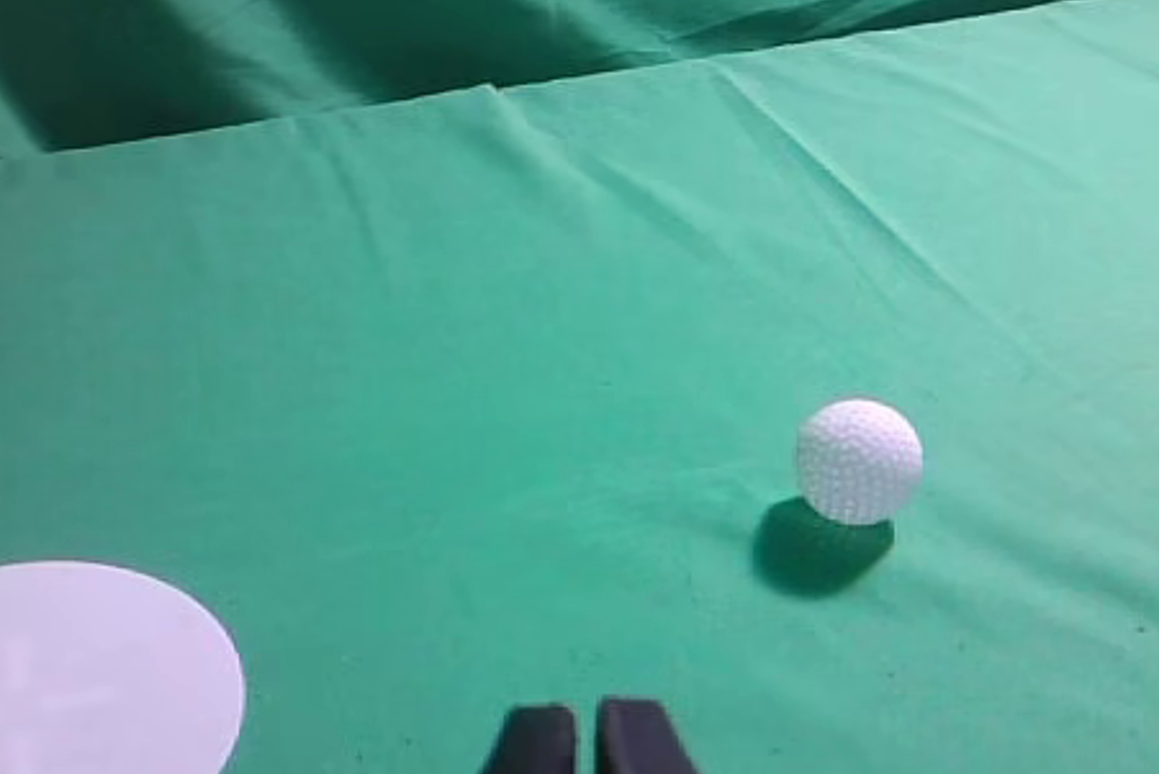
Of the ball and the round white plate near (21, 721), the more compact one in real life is the ball.
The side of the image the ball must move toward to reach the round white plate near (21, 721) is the left.
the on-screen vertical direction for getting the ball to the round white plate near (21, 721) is down
